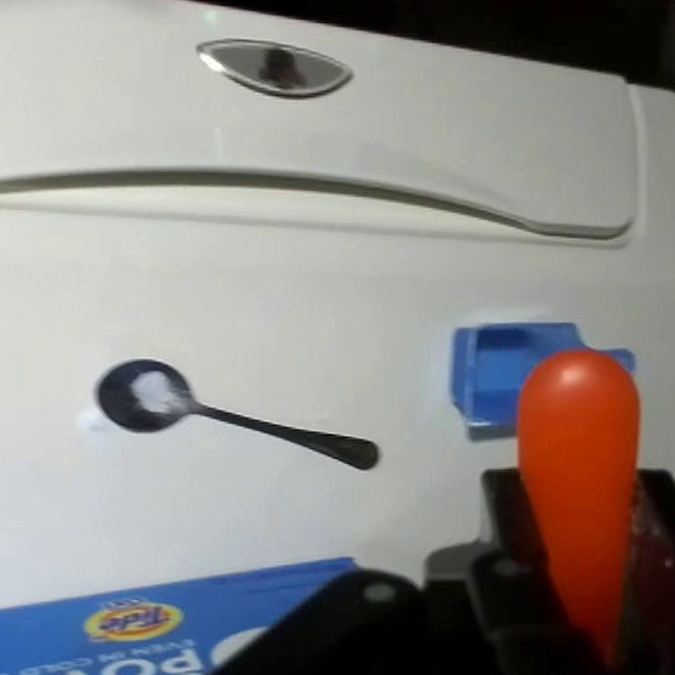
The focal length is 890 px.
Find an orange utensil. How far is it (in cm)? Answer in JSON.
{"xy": [577, 424], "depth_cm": 15.1}
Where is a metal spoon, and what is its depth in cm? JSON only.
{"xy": [146, 391], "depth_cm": 48.7}
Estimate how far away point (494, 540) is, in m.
0.144
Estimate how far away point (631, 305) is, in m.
0.625
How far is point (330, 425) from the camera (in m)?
0.542
